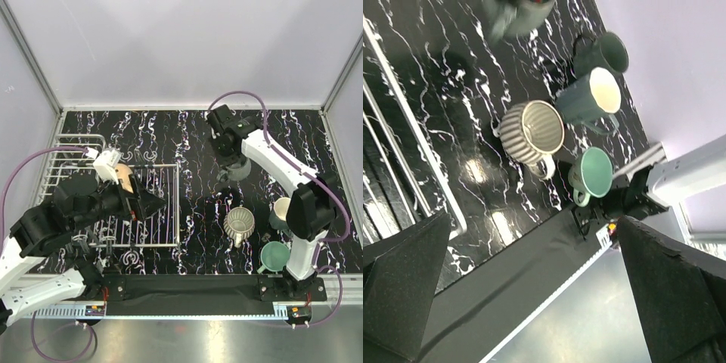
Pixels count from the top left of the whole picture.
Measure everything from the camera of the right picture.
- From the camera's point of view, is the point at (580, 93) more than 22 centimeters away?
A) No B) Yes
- B) Yes
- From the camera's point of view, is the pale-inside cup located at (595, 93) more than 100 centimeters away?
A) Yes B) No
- B) No
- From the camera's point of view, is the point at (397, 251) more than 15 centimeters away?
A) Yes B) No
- B) No
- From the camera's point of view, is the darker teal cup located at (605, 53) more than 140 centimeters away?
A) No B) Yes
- A) No
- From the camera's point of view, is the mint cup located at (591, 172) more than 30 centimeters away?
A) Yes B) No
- A) Yes
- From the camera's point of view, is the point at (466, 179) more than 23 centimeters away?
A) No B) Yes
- B) Yes
